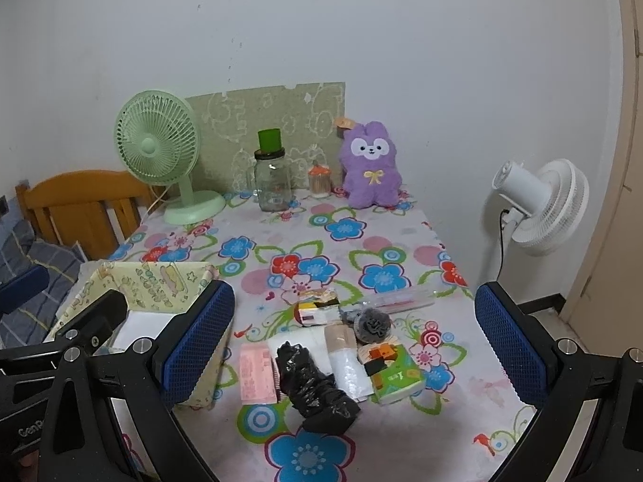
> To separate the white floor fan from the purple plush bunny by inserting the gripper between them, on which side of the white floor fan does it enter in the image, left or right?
Left.
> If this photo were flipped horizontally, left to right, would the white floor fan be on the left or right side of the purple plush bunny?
Left.
